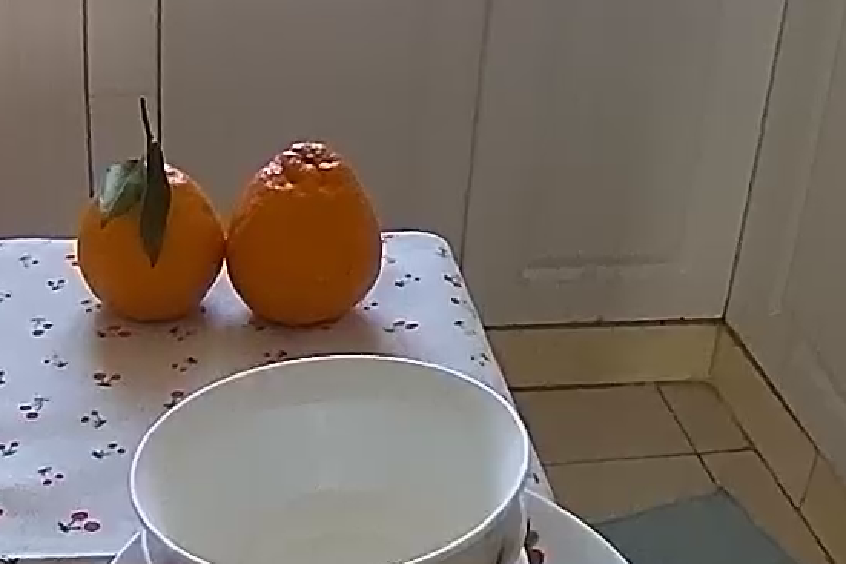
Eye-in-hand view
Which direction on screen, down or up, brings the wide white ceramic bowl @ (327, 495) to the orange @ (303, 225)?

up

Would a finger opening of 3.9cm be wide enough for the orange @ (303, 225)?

no

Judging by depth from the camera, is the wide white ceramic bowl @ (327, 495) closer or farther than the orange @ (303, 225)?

closer

